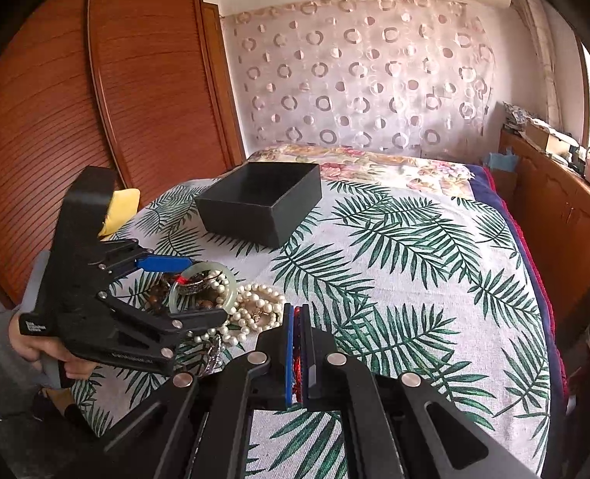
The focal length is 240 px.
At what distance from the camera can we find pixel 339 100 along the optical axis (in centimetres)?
177.0

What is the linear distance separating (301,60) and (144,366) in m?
2.245

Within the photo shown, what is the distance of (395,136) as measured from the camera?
5.839ft

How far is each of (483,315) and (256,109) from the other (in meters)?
2.399

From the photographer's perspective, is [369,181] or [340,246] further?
[369,181]

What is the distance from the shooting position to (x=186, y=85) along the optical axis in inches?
38.19

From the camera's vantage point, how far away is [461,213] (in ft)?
0.921

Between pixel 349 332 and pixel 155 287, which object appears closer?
pixel 349 332

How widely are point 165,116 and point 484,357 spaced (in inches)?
51.35

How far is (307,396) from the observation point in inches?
2.49

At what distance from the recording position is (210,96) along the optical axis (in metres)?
1.141

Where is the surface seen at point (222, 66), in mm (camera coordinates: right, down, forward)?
(-676, -1645, 1730)

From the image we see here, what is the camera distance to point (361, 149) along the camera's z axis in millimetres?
1976

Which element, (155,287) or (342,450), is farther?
(155,287)

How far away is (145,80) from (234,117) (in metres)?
1.452

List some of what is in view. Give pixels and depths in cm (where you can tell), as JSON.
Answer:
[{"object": "yellow cushion", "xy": [120, 215], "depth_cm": 58.7}, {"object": "bed", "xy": [413, 263], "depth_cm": 22.4}, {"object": "floral quilt", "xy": [374, 167], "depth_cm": 116.0}, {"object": "wooden wardrobe", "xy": [105, 109]}]

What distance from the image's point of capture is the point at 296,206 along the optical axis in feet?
0.936

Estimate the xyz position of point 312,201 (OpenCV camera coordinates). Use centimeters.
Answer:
(2.3, -5.2, 32.3)
